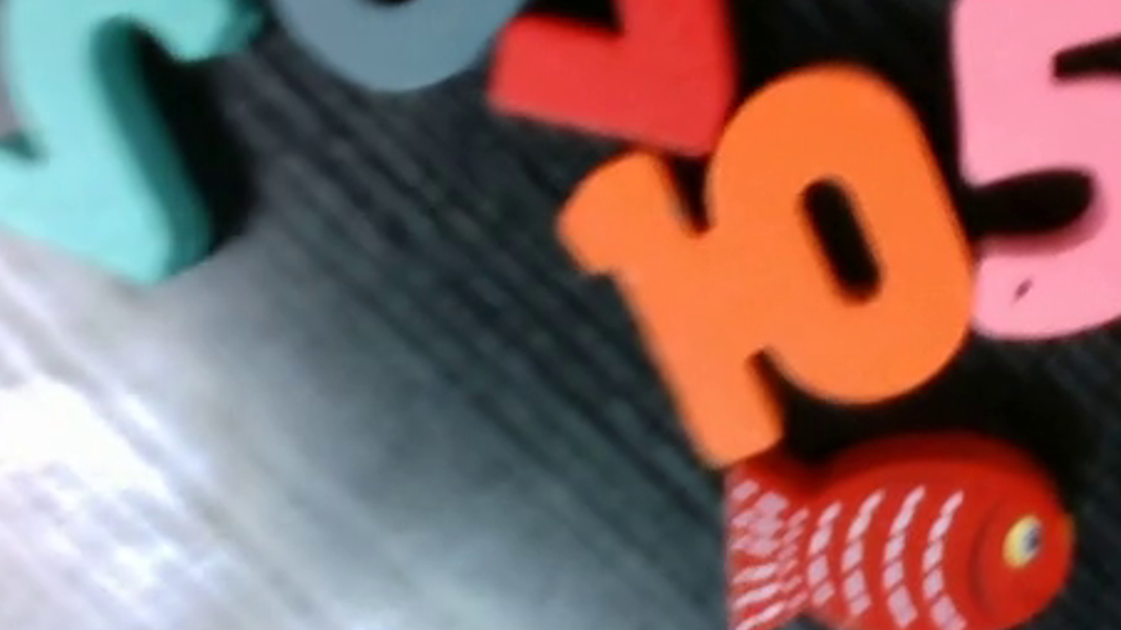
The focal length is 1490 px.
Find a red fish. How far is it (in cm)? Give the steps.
Position in the image: (894, 541)
Endpoints: (727, 539), (1075, 539)
Size in pixels = 1075 - 727 = 348 px
Physical size ≈ 3.9 cm
Depth = focal length * physical size / size in pixels = 1490 * 3.9 / 348 = 16.7 cm
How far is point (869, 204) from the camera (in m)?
0.160
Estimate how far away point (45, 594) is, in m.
0.202
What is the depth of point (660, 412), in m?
0.183
